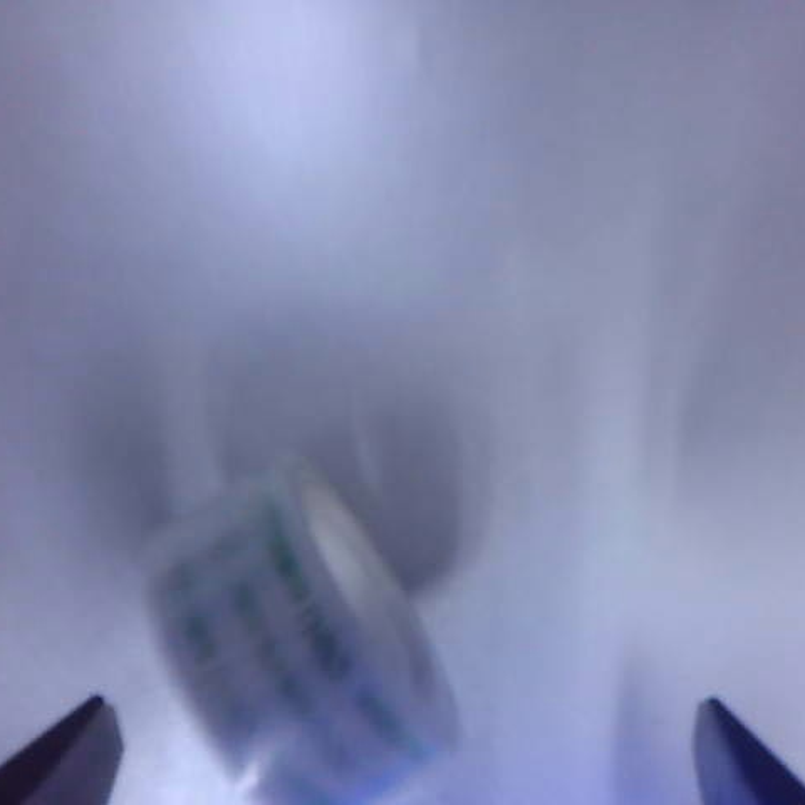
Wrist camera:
left/right distance from the fingertips to the tape located at <297, 629>
(Unit: millimeters) 12 millimetres left
wrist camera: gripper needs up or down to point at the tape located at <297, 629>? up
